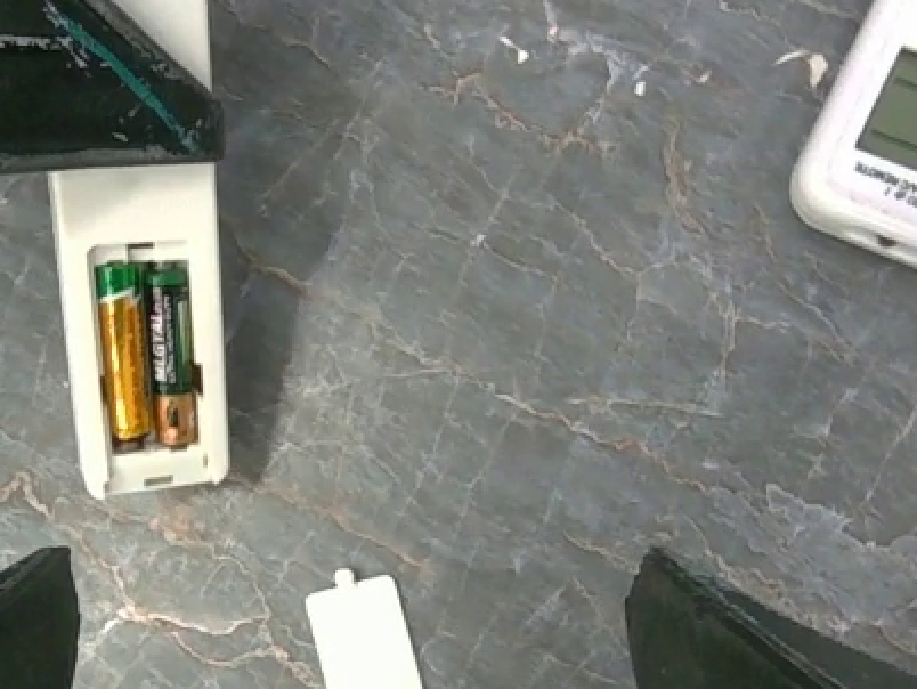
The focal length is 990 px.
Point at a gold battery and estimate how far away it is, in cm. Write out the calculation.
Position in the image: (122, 309)
Edges: (117, 262), (131, 442)
Size in pixels = sqrt((131 - 117)^2 + (442 - 262)^2) = 181 px
Real size: about 4.1 cm
Depth = focal length * real size / size in pixels = 990 * 4.1 / 181 = 22.4 cm
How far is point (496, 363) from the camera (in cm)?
25.1
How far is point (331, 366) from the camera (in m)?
0.258
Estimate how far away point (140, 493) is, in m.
0.265
